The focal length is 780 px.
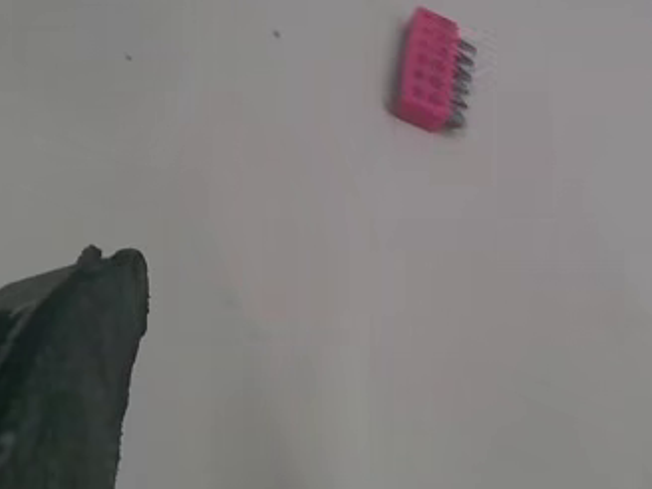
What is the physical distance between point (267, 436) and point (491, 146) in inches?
4.76

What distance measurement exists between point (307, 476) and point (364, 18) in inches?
5.87

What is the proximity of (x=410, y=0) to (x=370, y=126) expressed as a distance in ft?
0.214

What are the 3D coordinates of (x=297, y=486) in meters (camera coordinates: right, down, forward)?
(-0.006, 0.048, 0.161)

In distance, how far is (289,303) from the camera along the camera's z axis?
18.3 cm

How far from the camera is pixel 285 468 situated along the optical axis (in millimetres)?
162

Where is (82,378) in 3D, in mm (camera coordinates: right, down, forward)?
(-24, 13, 79)

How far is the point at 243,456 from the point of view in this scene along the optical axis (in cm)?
16.0

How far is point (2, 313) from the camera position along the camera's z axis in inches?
2.89

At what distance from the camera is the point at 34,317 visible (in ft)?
0.238

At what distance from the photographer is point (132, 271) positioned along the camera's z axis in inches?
3.91

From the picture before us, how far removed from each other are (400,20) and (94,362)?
0.200 m

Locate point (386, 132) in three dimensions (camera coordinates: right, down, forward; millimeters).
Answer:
(18, -33, 227)

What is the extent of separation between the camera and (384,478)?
0.553 ft

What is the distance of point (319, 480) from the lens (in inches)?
6.43

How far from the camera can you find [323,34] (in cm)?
23.8

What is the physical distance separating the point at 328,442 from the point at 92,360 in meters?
0.093
